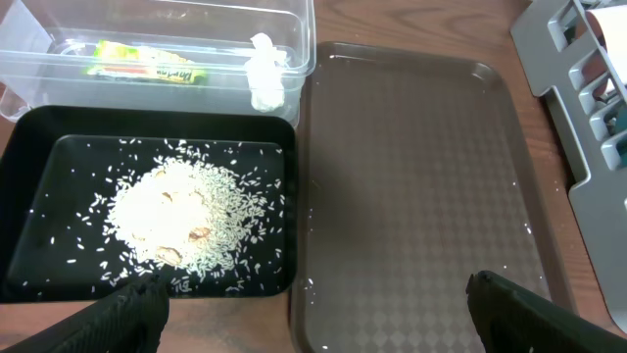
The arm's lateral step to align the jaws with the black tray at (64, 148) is 10.7 inches left.
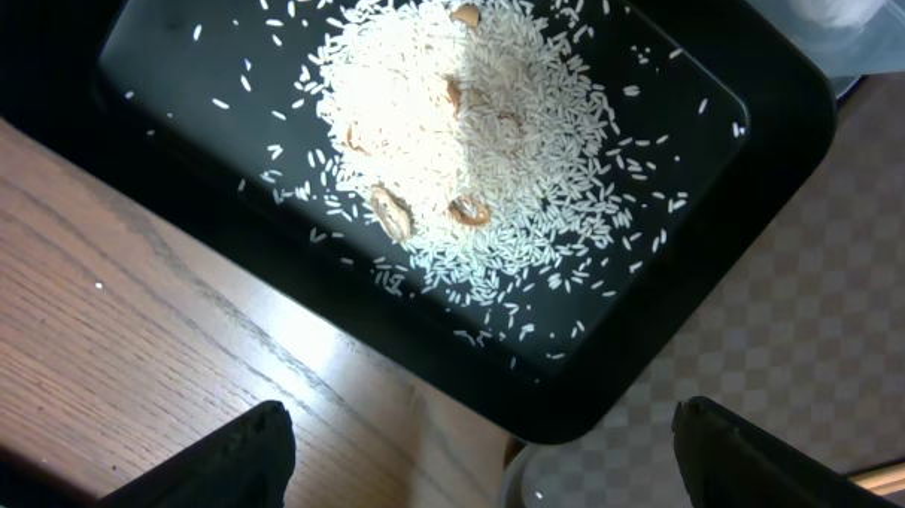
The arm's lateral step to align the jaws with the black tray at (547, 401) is 1.3 inches right.
